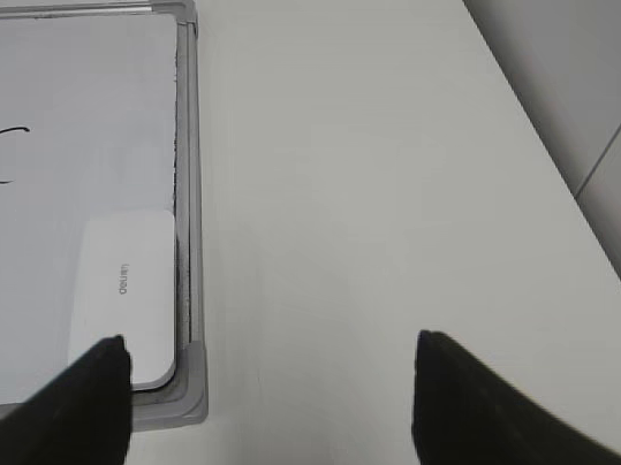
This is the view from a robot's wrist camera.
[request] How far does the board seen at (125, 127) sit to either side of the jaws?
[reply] 116 millimeters left, approximately.
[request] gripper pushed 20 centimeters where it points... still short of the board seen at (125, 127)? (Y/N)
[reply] Y
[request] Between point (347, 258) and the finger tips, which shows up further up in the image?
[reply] In the image, point (347, 258) appears further up.
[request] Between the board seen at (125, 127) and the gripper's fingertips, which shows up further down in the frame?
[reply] The gripper's fingertips are further down in the frame.
